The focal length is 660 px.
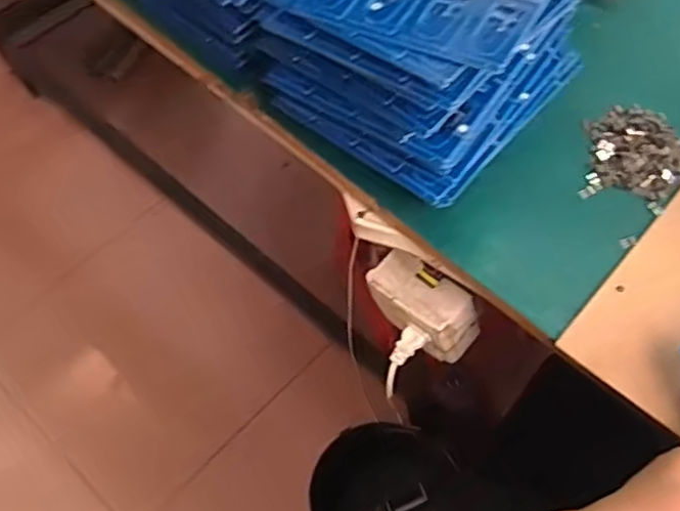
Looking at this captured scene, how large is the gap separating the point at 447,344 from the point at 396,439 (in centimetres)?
52.3

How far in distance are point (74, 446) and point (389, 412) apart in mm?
574

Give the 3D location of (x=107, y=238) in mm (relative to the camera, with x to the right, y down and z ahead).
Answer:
(-464, -31, 1488)

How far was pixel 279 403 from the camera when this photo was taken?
3.885 feet

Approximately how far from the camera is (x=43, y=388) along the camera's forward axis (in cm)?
132.8

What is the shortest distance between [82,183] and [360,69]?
122.4 cm

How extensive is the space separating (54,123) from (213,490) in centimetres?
92.3

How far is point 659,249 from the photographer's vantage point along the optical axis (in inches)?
18.17

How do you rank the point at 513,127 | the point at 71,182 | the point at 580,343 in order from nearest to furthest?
the point at 580,343, the point at 513,127, the point at 71,182

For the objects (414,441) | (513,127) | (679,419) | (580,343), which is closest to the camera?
(679,419)

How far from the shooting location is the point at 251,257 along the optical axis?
1277mm

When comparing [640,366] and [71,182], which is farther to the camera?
[71,182]

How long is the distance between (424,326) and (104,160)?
46.50 inches

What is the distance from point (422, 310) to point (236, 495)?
29.21 inches

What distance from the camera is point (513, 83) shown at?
507 mm

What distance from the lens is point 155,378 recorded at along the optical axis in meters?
1.341

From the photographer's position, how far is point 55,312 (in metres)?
1.415

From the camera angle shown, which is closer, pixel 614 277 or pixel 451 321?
pixel 614 277

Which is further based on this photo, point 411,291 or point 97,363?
point 97,363

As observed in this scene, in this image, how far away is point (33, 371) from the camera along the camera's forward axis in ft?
4.405

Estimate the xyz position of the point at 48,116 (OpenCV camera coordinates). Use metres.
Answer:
(-0.623, -0.300, 1.632)

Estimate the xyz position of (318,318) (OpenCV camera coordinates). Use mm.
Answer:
(-33, 117, 1225)

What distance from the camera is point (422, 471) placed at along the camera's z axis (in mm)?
1010
